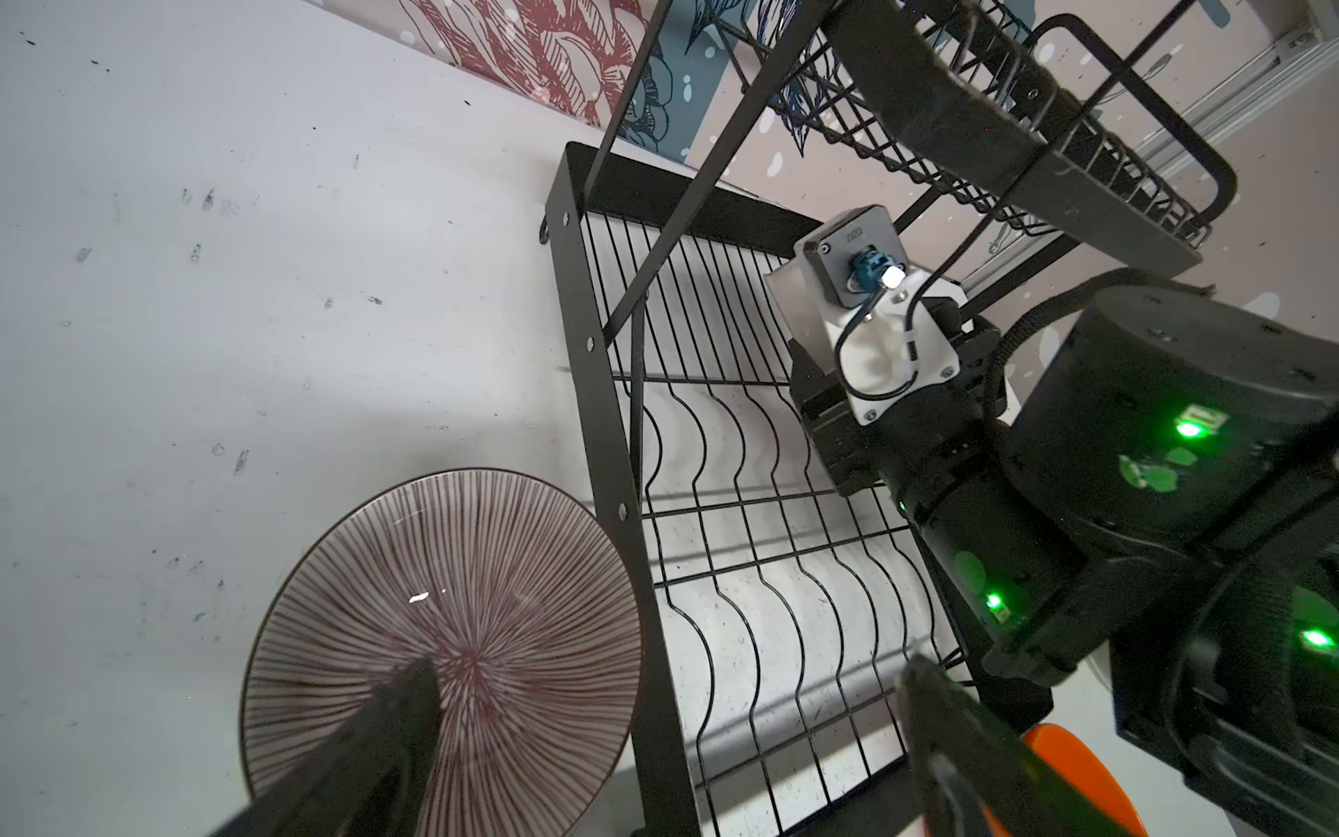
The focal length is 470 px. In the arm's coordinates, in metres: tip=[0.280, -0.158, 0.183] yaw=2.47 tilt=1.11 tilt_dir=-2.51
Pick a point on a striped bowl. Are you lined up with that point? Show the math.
Striped bowl: pixel (441, 636)
Spot straight below the gripper: (519, 711)
Error right in the picture: about -0.033 m
Error up in the picture: about 0.024 m
Picture right, in the arm's axes = (cos(yaw), sin(yaw)) = (cos(2.47), sin(2.47)) = (-0.783, 0.622)
Picture up, in the arm's axes = (-sin(yaw), cos(yaw)) = (-0.622, -0.783)
Move = error right * picture right + error up * picture up = -0.033 * (-0.783, 0.622) + 0.024 * (-0.622, -0.783) = (0.011, -0.039) m
Target = tip + move = (0.280, -0.158) + (0.011, -0.039) = (0.291, -0.197) m
Length of the move = sqrt(0.011^2 + (-0.039)^2) = 0.041 m
Lined up (within 0.02 m)? 0.041 >= 0.02, so no
